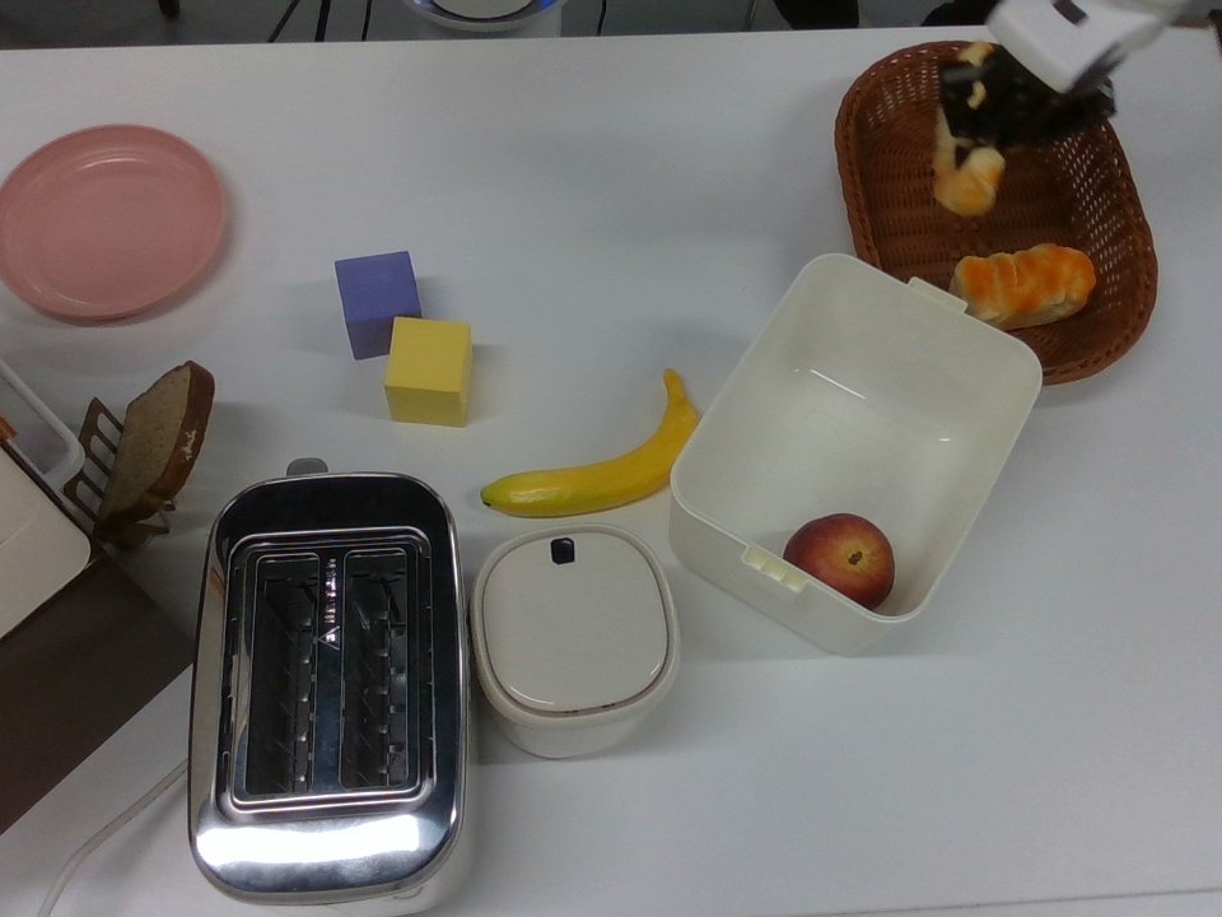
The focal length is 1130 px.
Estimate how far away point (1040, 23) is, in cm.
66.8
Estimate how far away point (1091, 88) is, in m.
0.75
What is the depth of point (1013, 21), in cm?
67.4
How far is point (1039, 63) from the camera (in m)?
0.68
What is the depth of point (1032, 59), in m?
0.68
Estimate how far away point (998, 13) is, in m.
0.68
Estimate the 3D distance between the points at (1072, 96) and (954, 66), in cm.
8.6
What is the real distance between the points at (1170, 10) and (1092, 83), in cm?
7.2
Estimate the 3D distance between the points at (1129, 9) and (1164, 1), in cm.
1.9
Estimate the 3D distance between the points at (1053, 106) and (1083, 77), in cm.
5.4
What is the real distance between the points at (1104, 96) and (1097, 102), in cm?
0.7
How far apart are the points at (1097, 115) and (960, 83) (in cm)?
10.5
